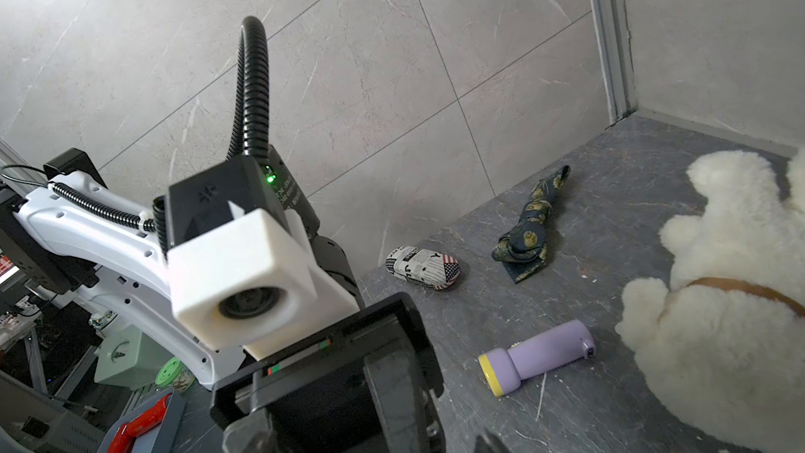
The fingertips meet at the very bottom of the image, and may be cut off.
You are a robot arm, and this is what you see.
What distance along the pointing axis separates the jaws from the white plush toy at (x=785, y=271)?
[1] 4.2 inches
[2] 6.7 inches
[2] 6.7 inches
Is the white plush toy at (x=785, y=271) found on the right side of the jaws from the camera's view?
[1] Yes
[2] No
[1] Yes
